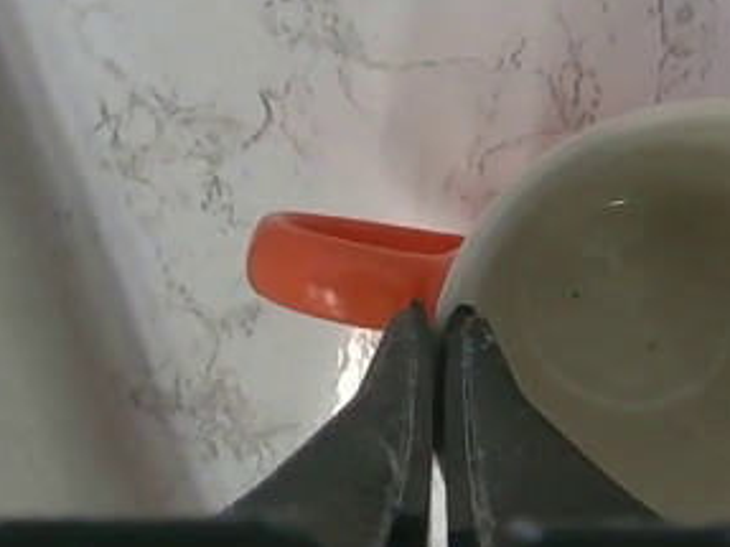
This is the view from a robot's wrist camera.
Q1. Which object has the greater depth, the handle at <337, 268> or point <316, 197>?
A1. point <316, 197>

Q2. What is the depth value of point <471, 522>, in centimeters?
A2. 7.5

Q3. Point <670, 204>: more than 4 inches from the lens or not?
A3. yes

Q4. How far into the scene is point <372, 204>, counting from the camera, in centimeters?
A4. 23.7

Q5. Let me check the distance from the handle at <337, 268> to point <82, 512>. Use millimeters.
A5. 114

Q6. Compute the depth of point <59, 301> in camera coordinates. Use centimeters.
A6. 23.8

